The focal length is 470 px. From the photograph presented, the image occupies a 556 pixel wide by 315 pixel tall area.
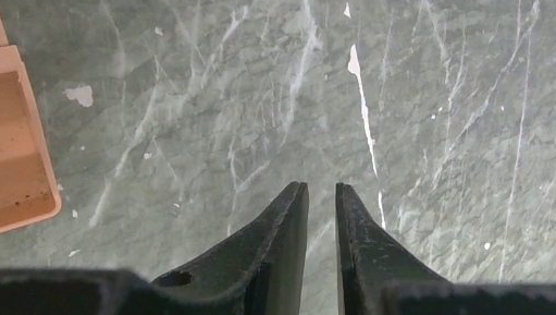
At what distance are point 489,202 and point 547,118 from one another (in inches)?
4.77

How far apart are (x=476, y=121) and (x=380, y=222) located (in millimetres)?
135

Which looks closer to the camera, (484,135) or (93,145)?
(93,145)

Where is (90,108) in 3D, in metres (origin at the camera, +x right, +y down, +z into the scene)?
(-0.097, -0.026, 0.260)

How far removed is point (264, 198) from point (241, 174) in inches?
0.94

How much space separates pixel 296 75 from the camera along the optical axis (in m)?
0.314

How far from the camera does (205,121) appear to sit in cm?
28.9

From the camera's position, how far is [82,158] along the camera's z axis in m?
0.261

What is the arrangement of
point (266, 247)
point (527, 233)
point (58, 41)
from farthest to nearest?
point (527, 233), point (58, 41), point (266, 247)

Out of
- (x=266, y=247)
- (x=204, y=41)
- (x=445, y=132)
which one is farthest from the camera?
(x=445, y=132)

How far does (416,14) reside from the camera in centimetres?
35.7

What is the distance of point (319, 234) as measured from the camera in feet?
1.105

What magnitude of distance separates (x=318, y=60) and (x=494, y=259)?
0.889ft

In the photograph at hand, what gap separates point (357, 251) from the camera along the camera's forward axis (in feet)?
0.294

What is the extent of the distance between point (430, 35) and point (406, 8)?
33mm

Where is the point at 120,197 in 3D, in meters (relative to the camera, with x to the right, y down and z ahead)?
(-0.085, 0.022, 0.272)

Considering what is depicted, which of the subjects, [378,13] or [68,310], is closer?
[68,310]

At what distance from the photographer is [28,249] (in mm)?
255

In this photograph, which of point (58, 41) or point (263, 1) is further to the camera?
point (263, 1)

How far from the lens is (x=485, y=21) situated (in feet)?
1.299

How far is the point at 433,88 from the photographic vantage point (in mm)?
373

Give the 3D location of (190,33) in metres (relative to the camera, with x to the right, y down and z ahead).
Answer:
(-0.050, -0.073, 0.279)

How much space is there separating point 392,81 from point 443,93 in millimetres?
58
